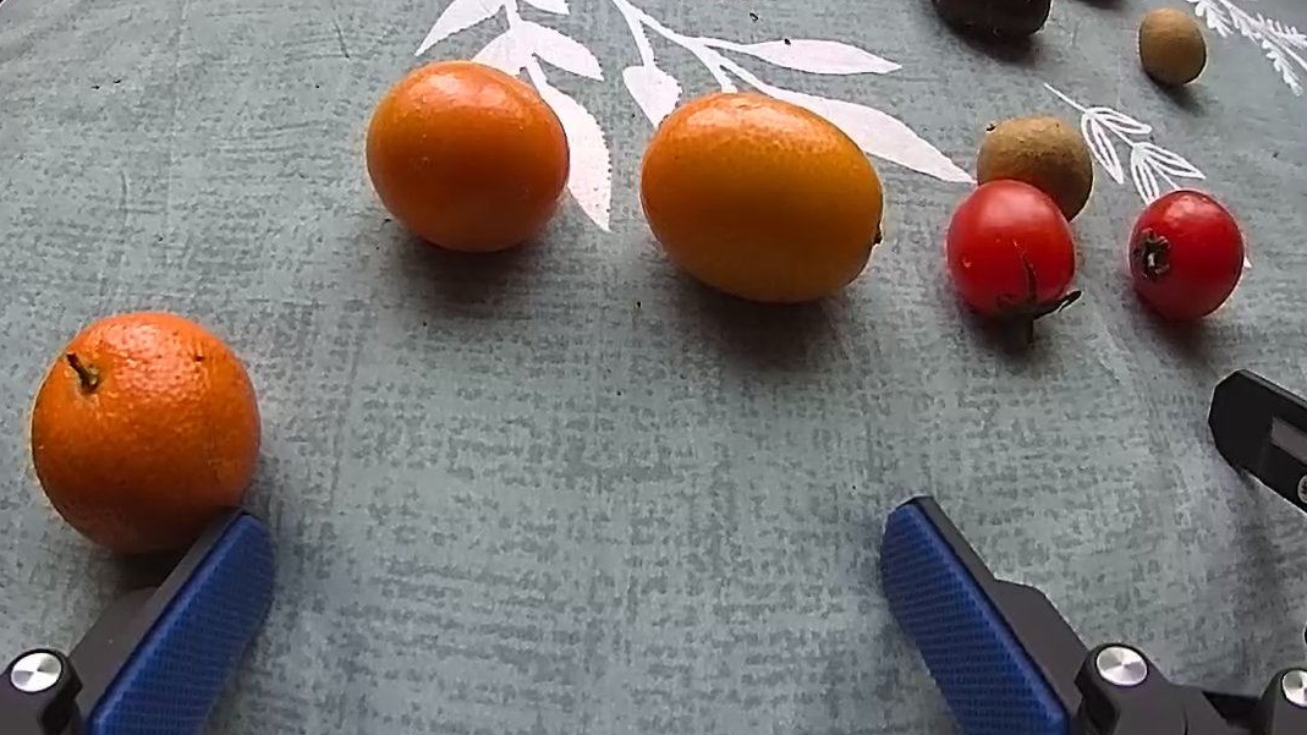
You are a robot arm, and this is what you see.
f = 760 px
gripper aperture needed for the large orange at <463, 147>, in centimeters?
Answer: 3.8 cm
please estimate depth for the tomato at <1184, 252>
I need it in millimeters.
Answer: 122 mm
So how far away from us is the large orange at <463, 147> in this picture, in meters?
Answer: 0.128 m
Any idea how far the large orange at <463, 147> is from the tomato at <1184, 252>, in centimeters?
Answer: 15.0 cm
